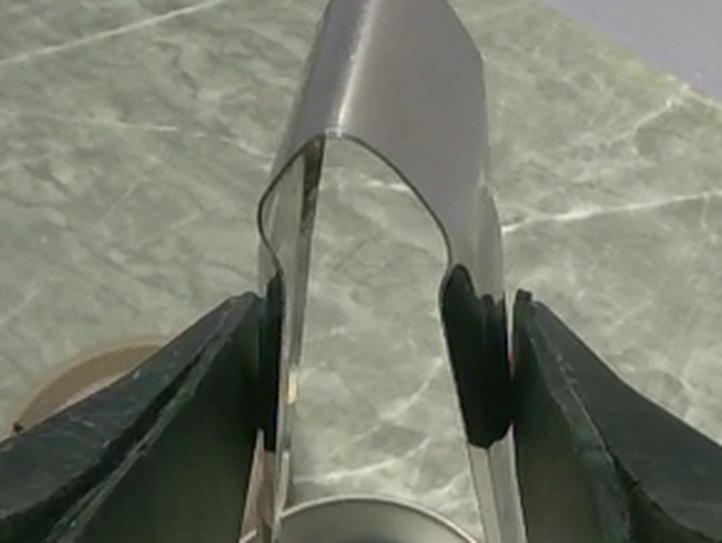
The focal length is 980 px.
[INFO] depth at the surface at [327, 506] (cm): 33.8
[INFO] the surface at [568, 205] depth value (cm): 47.8
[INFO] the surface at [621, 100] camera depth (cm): 51.9
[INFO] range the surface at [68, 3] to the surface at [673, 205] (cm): 35.3
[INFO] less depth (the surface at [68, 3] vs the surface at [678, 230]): surface at [678, 230]
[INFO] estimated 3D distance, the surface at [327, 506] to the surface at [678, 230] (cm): 23.4
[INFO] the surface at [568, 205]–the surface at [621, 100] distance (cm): 8.2
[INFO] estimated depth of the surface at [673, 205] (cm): 47.8
